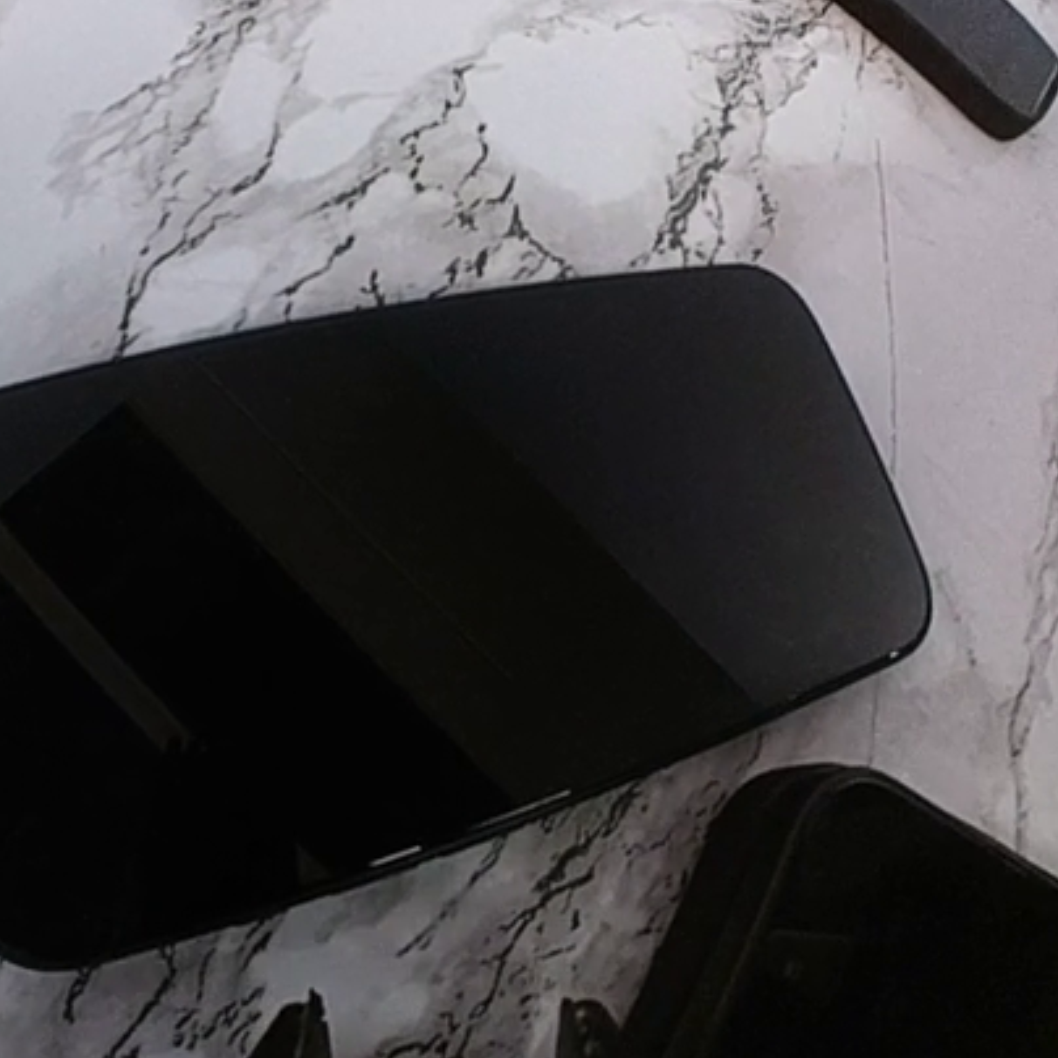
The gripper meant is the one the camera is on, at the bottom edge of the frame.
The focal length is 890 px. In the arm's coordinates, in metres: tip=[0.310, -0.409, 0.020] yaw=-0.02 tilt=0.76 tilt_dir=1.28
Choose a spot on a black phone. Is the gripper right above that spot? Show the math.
Black phone: at (928, 3)
Where the gripper would land: (426, 1028)
Error right in the picture ≈ 0.142 m
Error up in the picture ≈ 0.230 m
Picture right, in the arm's axes = (cos(yaw), sin(yaw)) = (cos(-0.02), sin(-0.02)) = (1.000, -0.020)
Picture up, in the arm's axes = (-sin(yaw), cos(yaw)) = (0.020, 1.000)
Move = error right × picture right + error up × picture up = 0.142 × (1.000, -0.020) + 0.230 × (0.020, 1.000) = (0.147, 0.227) m
Target = tip + move = (0.310, -0.409) + (0.147, 0.227) = (0.457, -0.182) m
Length of the move = √(0.147² + 0.227²) = 0.270 m
Lined up (within 0.02 m)? 0.270 ≥ 0.02, so no
